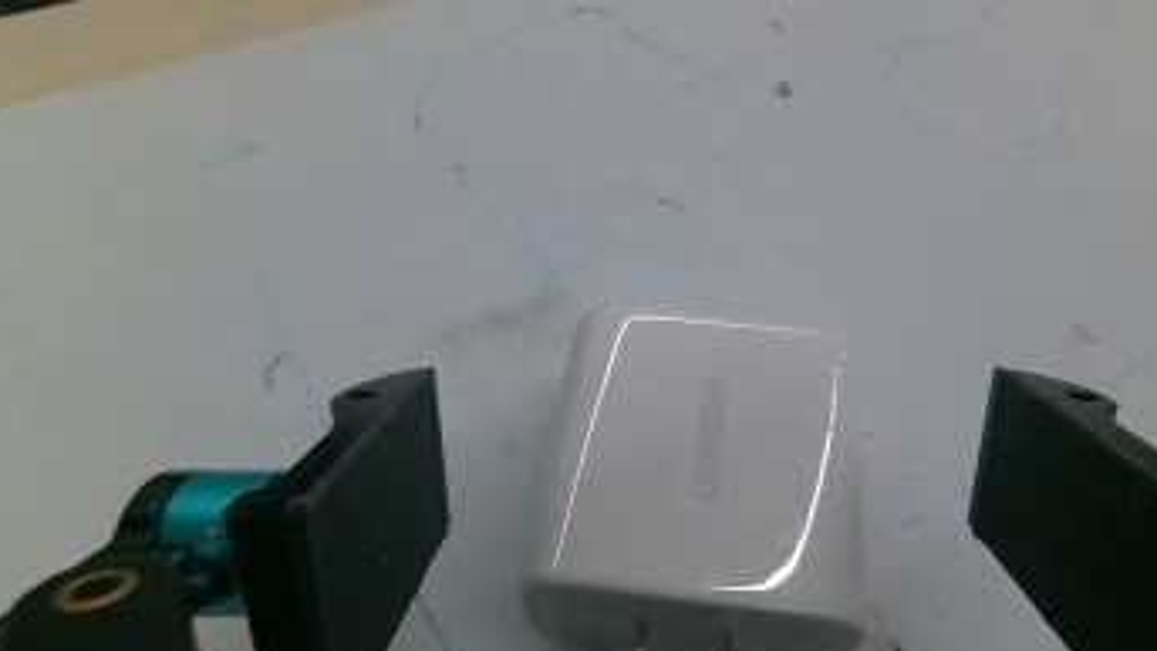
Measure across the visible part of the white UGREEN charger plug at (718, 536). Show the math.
Physical size ≈ 4.5 cm
Edge pixels: (538, 516), (857, 553)
Apparent size = √((857 - 538)² + (553 - 516)²) = 321 px
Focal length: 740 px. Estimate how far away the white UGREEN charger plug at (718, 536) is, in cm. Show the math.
Depth = focal length · physical size / apparent size = 740 · 4.5 / 321 = 10.4 cm
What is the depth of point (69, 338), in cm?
14.6
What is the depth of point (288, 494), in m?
0.068
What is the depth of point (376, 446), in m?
0.081
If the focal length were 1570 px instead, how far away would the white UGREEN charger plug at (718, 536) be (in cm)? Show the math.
Depth = focal length · physical size / apparent size = 1570 · 4.5 / 321 = 22.0 cm
